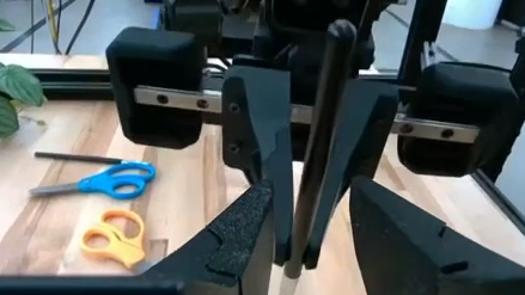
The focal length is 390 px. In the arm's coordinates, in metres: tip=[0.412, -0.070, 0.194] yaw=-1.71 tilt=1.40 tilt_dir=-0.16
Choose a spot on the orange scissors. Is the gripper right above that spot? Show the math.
Orange scissors: pixel (124, 251)
Spot straight below the gripper: (301, 261)
Gap right in the picture: about -0.126 m
Gap up in the picture: about 0.152 m
Picture right, in the arm's axes = (cos(yaw), sin(yaw)) = (cos(-1.71), sin(-1.71)) = (-0.139, -0.990)
Picture up, in the arm's axes = (-sin(yaw), cos(yaw)) = (0.990, -0.139)
Move = gap right * picture right + gap up * picture up = -0.126 * (-0.139, -0.990) + 0.152 * (0.990, -0.139) = (0.168, 0.104) m
Target = tip + move = (0.412, -0.070) + (0.168, 0.104) = (0.580, 0.034) m
Distance to move = sqrt(0.168^2 + 0.104^2) = 0.198 m
Lined up (within 0.02 m)? 0.198 >= 0.02, so no
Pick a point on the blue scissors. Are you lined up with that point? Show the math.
Blue scissors: pixel (122, 186)
Spot straight below the gripper: (301, 261)
Gap right in the picture: about -0.160 m
Gap up in the picture: about 0.243 m
Picture right, in the arm's axes = (cos(yaw), sin(yaw)) = (cos(-1.71), sin(-1.71)) = (-0.139, -0.990)
Picture up, in the arm's axes = (-sin(yaw), cos(yaw)) = (0.990, -0.139)
Move = gap right * picture right + gap up * picture up = -0.160 * (-0.139, -0.990) + 0.243 * (0.990, -0.139) = (0.263, 0.125) m
Target = tip + move = (0.412, -0.070) + (0.263, 0.125) = (0.675, 0.055) m
Distance to move = sqrt(0.263^2 + 0.125^2) = 0.291 m
Lined up (within 0.02 m)? 0.291 >= 0.02, so no
